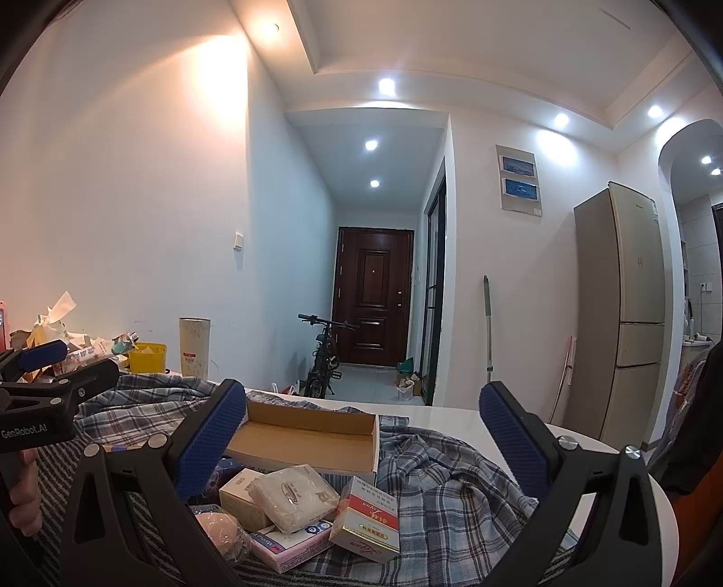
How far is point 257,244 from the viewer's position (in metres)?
1.711

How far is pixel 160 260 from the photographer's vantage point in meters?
0.865

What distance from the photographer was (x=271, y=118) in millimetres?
1564

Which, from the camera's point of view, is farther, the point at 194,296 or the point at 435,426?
the point at 194,296

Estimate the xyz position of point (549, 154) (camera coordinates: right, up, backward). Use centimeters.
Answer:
(142.4, 111.2, -151.0)

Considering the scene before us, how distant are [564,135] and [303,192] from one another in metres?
2.445

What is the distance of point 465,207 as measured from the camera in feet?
5.186

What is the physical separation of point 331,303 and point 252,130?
320.2 cm

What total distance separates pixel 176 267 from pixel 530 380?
6.674ft

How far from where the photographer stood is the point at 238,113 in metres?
1.172

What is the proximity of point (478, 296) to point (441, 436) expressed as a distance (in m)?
1.337

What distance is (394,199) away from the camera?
3.736 metres

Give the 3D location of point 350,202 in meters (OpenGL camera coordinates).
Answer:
(-0.138, 1.483, -3.952)

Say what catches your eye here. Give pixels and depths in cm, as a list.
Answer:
- white wrapped block (294, 497): 18.9 cm
- red-and-white carton (368, 519): 18.2 cm
- box (307, 436): 41.2 cm

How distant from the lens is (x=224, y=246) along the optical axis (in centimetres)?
132.3

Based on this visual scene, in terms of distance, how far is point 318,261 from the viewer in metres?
3.353

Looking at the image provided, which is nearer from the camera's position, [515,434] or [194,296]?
[515,434]

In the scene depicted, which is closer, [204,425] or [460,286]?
[204,425]
